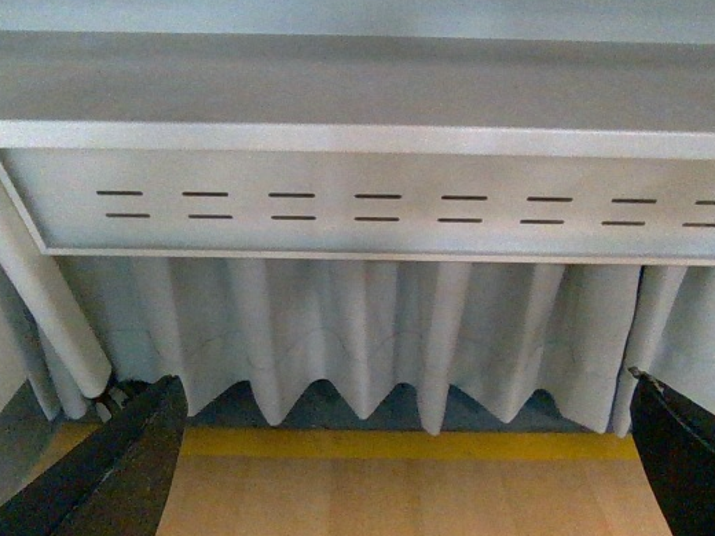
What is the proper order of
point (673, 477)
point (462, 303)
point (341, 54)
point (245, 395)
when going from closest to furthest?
1. point (673, 477)
2. point (341, 54)
3. point (462, 303)
4. point (245, 395)

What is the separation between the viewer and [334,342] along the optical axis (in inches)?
30.96

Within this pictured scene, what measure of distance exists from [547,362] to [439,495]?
251mm

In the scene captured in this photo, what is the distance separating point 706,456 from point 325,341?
0.732 meters

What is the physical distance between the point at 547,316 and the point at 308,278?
32.5 centimetres

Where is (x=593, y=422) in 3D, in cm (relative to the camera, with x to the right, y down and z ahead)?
(33.1, 21.7, 77.4)

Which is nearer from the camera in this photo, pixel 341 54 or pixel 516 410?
pixel 341 54

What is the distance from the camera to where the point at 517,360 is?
0.765 meters

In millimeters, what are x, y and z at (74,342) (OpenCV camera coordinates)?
(-334, 89, 640)

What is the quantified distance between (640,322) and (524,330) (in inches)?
5.72

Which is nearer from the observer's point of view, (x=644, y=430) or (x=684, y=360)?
(x=644, y=430)

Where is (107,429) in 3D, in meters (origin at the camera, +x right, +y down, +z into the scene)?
(-0.037, 0.024, 0.080)

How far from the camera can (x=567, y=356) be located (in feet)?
2.584

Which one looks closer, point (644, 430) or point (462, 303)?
point (644, 430)

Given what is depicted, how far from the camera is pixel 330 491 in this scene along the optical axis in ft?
2.448

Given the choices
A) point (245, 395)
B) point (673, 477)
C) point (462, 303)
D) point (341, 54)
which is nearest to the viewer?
point (673, 477)

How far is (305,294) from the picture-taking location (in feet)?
2.490

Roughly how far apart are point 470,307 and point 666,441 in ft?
2.312

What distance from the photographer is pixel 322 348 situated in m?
0.807

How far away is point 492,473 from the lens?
30.70 inches

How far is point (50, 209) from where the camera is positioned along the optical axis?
0.489 metres

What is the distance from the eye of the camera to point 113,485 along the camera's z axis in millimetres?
74
